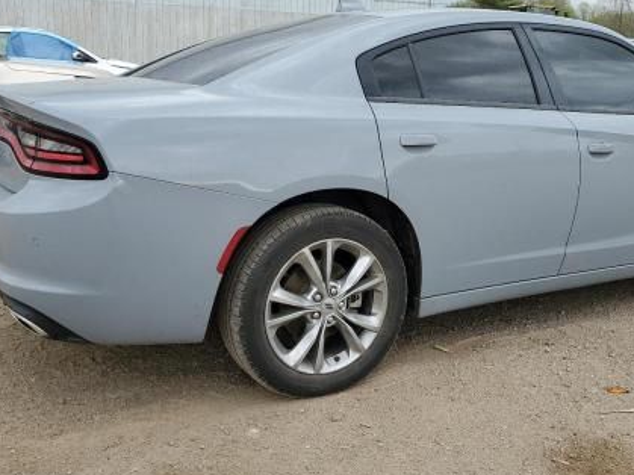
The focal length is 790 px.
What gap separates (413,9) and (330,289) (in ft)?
4.62

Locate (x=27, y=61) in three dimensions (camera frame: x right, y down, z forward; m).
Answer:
(-2.77, -1.70, 7.79)

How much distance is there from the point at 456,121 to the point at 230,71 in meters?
0.93

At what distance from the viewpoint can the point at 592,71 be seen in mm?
3730

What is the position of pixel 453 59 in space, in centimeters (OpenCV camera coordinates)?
(59, -77, 336)

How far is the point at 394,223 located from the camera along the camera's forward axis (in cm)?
323

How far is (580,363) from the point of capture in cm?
347

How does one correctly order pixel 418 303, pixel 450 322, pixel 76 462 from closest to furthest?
pixel 76 462
pixel 418 303
pixel 450 322

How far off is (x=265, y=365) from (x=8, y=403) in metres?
1.00

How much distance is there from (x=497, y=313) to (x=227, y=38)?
193cm

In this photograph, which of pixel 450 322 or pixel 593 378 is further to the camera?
pixel 450 322

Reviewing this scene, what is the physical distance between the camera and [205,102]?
9.29 feet

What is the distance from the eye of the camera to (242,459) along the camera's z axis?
2706 millimetres

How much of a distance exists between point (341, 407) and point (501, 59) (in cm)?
169

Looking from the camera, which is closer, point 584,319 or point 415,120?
point 415,120

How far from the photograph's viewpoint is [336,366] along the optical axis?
3.12 m

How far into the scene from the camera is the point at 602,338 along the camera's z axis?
3752 mm

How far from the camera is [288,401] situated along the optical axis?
310 cm

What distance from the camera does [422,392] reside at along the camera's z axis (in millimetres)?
3179

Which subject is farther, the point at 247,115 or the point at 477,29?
the point at 477,29

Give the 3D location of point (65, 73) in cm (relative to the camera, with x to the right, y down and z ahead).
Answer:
(-243, -159, 784)

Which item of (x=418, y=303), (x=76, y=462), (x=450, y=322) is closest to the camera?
(x=76, y=462)

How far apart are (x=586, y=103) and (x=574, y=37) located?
0.35 meters
